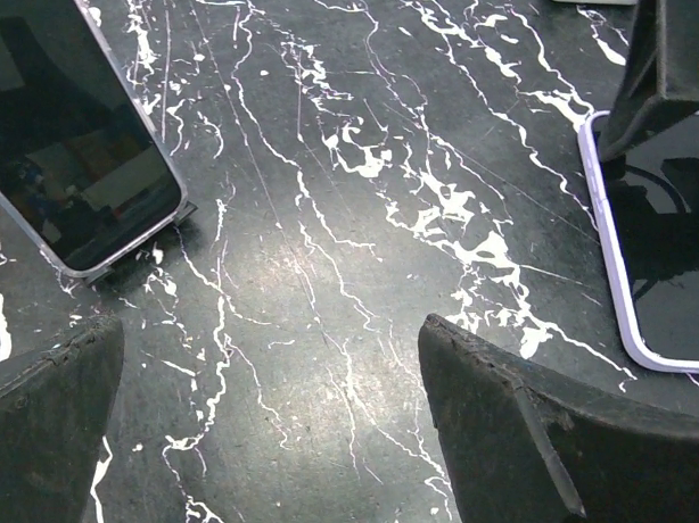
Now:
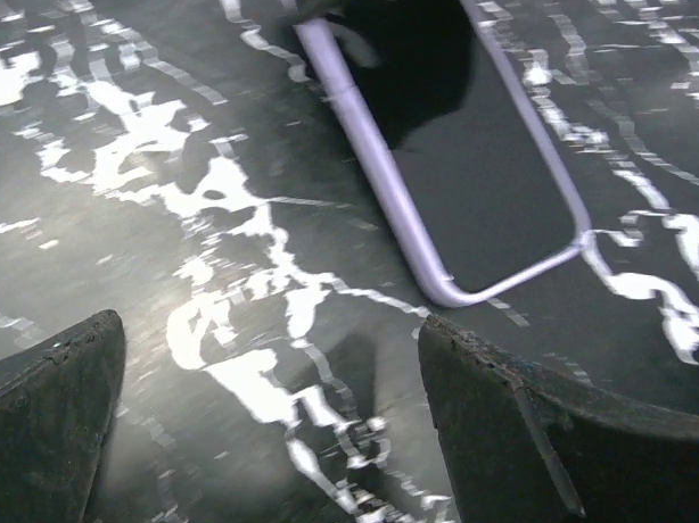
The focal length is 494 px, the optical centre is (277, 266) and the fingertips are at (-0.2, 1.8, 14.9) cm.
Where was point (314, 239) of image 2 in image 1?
[550, 299]
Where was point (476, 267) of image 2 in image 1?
[675, 343]
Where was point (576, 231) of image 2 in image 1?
out of view
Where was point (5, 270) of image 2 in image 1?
[354, 267]
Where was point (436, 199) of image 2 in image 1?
[657, 293]
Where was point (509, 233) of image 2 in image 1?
out of view
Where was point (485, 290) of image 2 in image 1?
[678, 360]
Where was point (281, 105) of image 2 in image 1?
[545, 206]
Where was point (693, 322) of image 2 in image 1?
out of view
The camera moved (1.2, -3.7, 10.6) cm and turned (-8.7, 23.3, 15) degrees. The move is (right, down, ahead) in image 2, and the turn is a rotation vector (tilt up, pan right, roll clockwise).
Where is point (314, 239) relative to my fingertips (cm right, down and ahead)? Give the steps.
Same point in image 1: (550, 299)
Lens distortion: small
With the camera's turn undone = (550, 299) rotated by (8.7, -23.3, -15) degrees = (319, 185)
Disparity in y = 185 - 239 = -54 px
Pixels from centre = 185 - 266 = -81 px
Depth = (focal length · move down - pixels from centre · move ahead) / disparity = (494 · (-3.7) - (-81) · 10.6) / (-54) = (-1827.8 - (-858.6)) / (-54) = -969.2 / (-54) = 17.9 cm
Right of the camera = (x - centre x) · depth / focal length = (314 - 277) · 17.9 / 494 = 1.3 cm
Down from the camera = (y - centre y) · depth / focal length = (239 - 266) · 17.9 / 494 = -1.0 cm
Offset = (right, down, depth) - fingertips = (1.3, -1.0, 17.9) - (-0.2, 1.8, 14.9) = (1.5, -2.8, 3.0) cm
Between the fingers? no
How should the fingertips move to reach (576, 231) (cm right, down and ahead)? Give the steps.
Same point in image 1: out of view, so can't triangulate
Estimated depth ≈ 18.8 cm
Right of the camera = (x - centre x) · depth / focal length = (576 - 277) · 18.8 / 494 = 11.4 cm
Down from the camera = (y - centre y) · depth / focal length = (231 - 266) · 18.8 / 494 = -1.3 cm
Offset = (right, down, depth) - fingertips = (11.4, -1.3, 18.8) - (-0.2, 1.8, 14.9) = (11.6, -3.1, 3.9) cm
Between the fingers? no
